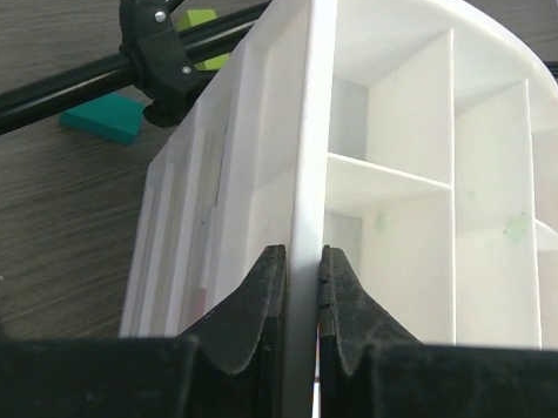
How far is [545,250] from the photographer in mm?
236

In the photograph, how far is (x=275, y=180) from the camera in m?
0.144

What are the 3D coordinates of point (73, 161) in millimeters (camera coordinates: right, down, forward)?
(-142, -33, 357)

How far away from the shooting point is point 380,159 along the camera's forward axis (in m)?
0.223

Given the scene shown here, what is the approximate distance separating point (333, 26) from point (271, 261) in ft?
0.229

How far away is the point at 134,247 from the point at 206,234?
17.4 centimetres

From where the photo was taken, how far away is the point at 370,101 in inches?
9.11

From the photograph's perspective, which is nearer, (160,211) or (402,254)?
(402,254)

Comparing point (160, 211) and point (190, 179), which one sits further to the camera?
point (160, 211)

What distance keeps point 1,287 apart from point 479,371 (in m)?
0.347

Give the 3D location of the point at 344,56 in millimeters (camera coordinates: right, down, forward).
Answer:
(28, -63, 208)

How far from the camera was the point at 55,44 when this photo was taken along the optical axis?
36.4cm

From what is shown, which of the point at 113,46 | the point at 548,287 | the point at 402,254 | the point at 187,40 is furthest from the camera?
the point at 113,46

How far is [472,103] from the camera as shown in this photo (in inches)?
9.63

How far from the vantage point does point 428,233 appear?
0.195 meters

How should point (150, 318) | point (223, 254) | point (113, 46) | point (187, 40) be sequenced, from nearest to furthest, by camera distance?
point (223, 254) < point (150, 318) < point (187, 40) < point (113, 46)

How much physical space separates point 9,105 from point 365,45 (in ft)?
0.590

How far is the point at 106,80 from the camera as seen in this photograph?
279 millimetres

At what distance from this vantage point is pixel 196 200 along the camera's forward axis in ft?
0.759

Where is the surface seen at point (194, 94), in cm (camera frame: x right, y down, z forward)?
(-4.8, -6.5, 29.0)

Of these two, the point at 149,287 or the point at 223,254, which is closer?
the point at 223,254

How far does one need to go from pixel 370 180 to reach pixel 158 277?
0.136 m

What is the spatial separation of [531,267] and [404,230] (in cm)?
6.1
